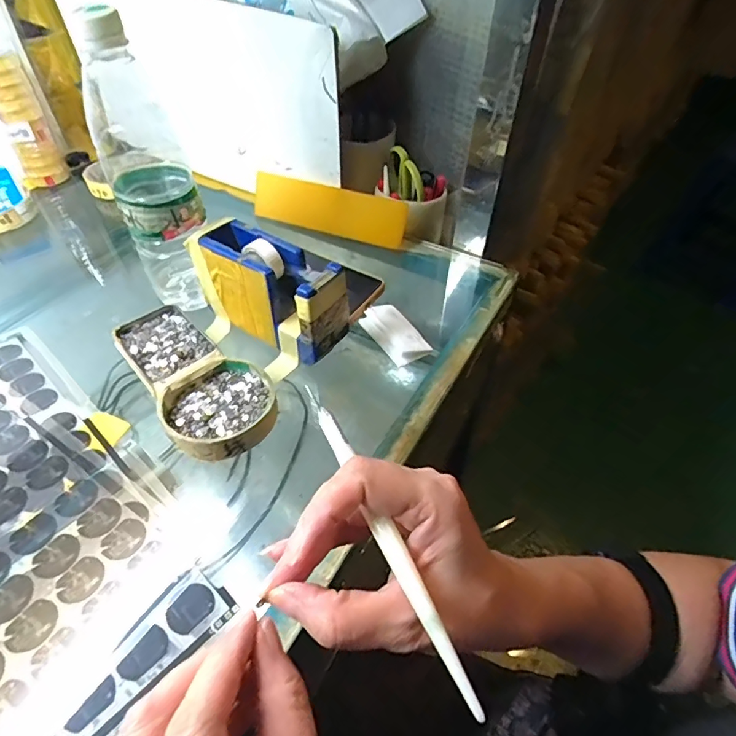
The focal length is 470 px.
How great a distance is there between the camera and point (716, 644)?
0.265 metres

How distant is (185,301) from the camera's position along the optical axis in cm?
44.6

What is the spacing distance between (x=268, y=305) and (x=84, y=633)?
0.241m

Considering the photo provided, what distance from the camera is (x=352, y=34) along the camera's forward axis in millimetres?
471

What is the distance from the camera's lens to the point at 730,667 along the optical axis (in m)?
0.266

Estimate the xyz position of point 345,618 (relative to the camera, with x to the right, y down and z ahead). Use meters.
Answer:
(-0.009, 0.096, 0.179)

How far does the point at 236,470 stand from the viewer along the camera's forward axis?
0.529 m

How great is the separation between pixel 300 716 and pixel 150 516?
182 mm

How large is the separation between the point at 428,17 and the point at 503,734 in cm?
66.7

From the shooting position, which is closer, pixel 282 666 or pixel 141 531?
pixel 282 666

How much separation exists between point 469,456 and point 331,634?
1.105 m

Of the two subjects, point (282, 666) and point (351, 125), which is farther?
point (351, 125)

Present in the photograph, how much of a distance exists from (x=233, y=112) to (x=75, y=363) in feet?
1.200

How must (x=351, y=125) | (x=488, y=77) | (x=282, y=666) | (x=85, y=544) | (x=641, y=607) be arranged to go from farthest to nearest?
1. (x=351, y=125)
2. (x=488, y=77)
3. (x=85, y=544)
4. (x=641, y=607)
5. (x=282, y=666)

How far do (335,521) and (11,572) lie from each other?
0.227m

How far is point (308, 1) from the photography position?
47.0 centimetres

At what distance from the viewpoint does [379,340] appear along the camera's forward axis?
0.413m

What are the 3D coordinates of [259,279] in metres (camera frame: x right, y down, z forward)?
(-0.083, -0.068, 0.360)

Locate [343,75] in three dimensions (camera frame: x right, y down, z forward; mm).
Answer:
(-27, -319, 512)

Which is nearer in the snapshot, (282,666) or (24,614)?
(282,666)

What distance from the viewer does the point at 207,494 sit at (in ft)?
1.659

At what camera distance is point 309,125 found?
1.620ft

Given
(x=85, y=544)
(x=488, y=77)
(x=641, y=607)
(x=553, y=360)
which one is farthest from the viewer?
(x=553, y=360)
